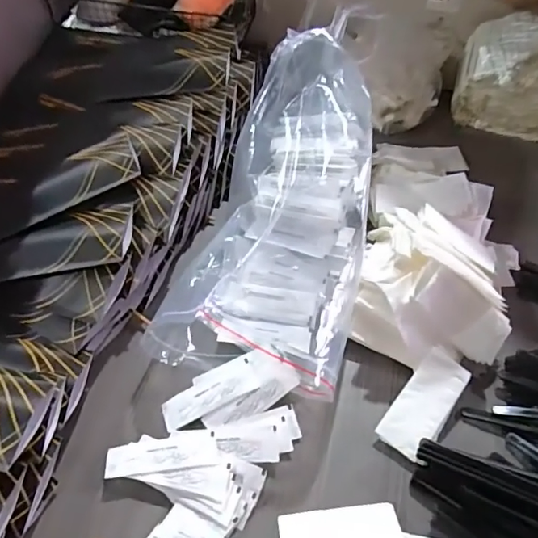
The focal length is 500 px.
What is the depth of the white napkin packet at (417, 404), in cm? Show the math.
Endpoints: (455, 361), (396, 450)
Actual size ≈ 9.9 cm
Size in the image = √((455 − 396)² + (450 − 361)²) = 107 px
Depth = focal length × actual size / size in the image = 500 × 9.9 / 107 = 46.3 cm
